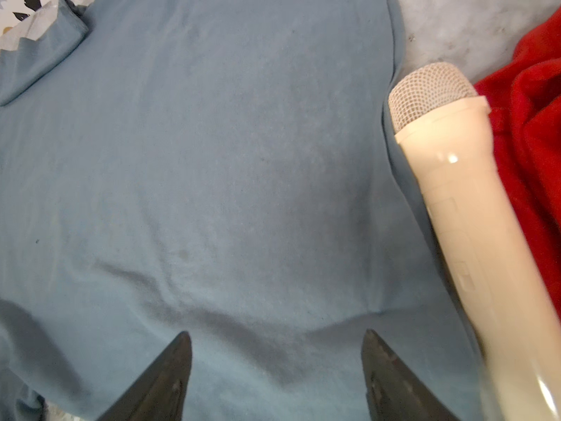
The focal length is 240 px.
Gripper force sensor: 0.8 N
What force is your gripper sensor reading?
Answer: My gripper force sensor reads 0.8 N.
Estimate how far from the lens the cream microphone-shaped stick at pixel (455, 218) is.
Answer: around 12.1 cm
Camera-to-point at (543, 278) range?
Answer: around 12.3 cm
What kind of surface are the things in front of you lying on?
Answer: A pale, mottled surface
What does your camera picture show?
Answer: It shows a blue-grey cloth with a cream microphone-shaped object and some red fabric beside it, seen from above a gripper's two dark fingertips.
What distance separates the cream microphone-shaped stick at pixel (455, 218) from the point at (477, 275)?
Answer: around 2.7 cm
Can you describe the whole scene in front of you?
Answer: A large greyish-blue cloth covers most of the view, with a cream microphone-shaped object lying along its right side. Bright red fabric is bunched up at the right edge, and a bit of black-and-white patterned material shows in the top left corner. Two dark gripper fingertips reach in from the bottom.
Is the distance from the camera to the point at (262, 196) smaller than the distance from the camera to the point at (477, 275)? Yes or no?
Answer: no
